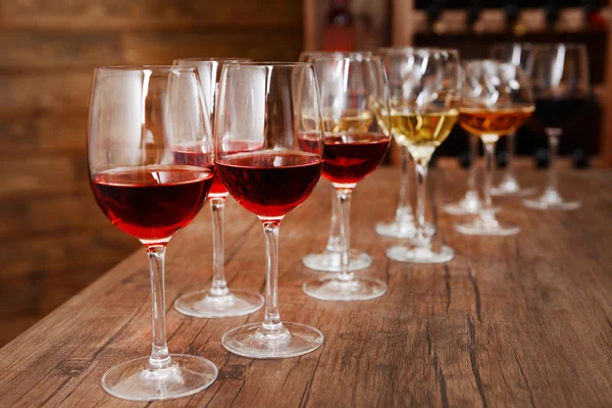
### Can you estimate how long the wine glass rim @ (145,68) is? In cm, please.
About 6.0 centimetres.

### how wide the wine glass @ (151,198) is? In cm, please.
6.8 centimetres, roughly.

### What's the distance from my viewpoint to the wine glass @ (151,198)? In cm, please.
That's 71.8 centimetres.

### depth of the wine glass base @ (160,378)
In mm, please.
742 millimetres from the camera.

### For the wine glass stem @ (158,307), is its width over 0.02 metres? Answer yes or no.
No

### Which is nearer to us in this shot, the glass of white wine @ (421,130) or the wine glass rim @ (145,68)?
The wine glass rim, it seems.

